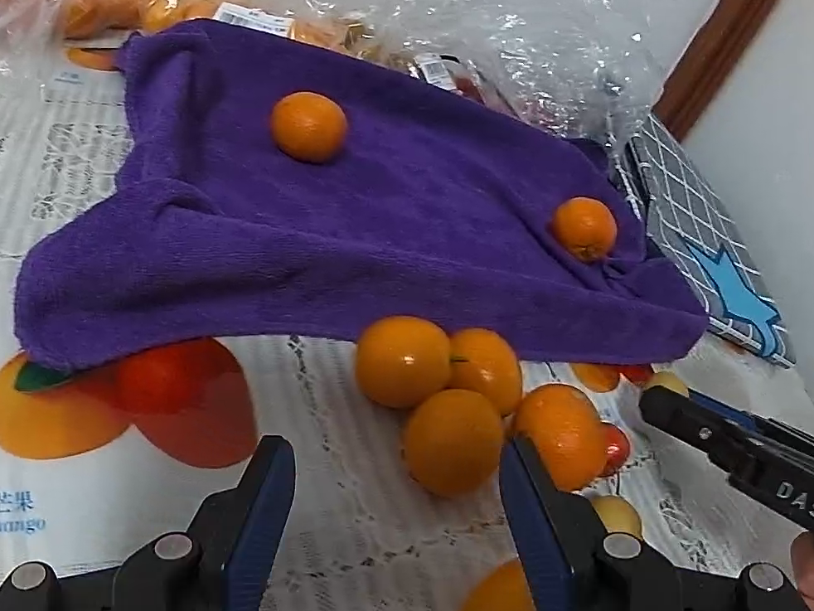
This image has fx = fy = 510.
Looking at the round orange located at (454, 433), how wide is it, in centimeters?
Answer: ~3.4 cm
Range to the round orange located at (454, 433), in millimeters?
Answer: ~151 mm
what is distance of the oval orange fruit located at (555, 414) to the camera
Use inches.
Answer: ~6.7 in
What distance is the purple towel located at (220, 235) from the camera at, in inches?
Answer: ~5.7 in
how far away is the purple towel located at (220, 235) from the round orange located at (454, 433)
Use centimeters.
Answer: ~9.2 cm
